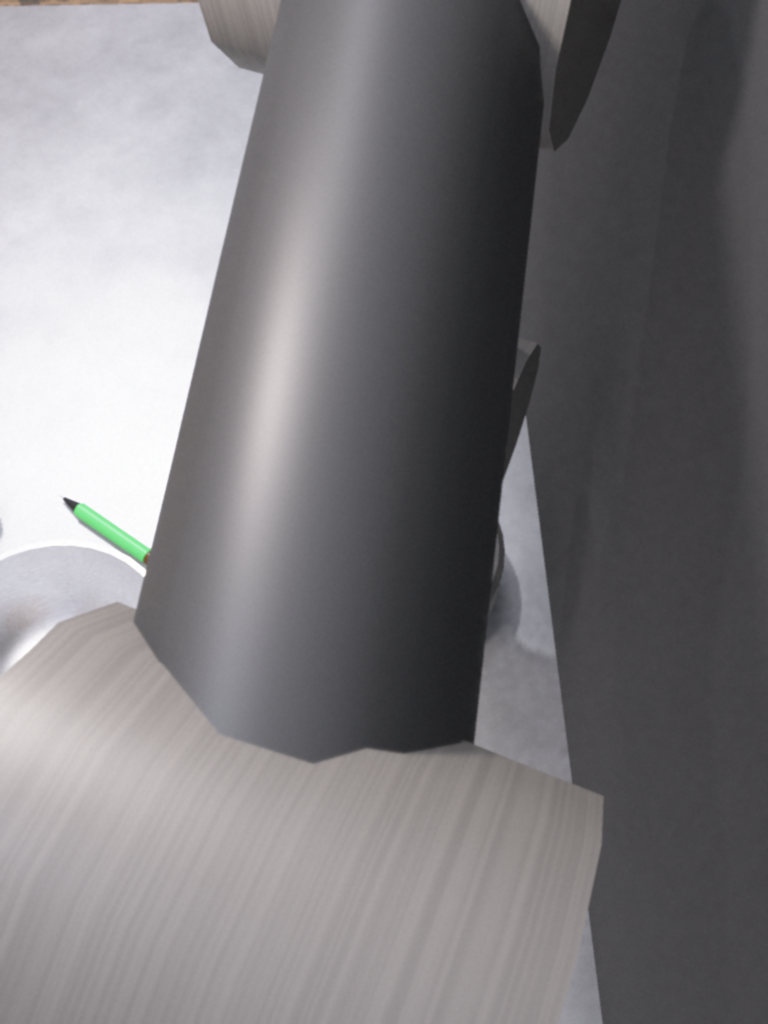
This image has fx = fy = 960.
Input: The pen at (108, 529) — depth in meters?
Output: 0.619
Input: The point at (334, 28) — depth in meters?
Output: 0.234
Input: The point at (363, 746) — depth in meters?
Output: 0.176
Input: The point at (376, 955) — depth in meters?
Output: 0.149
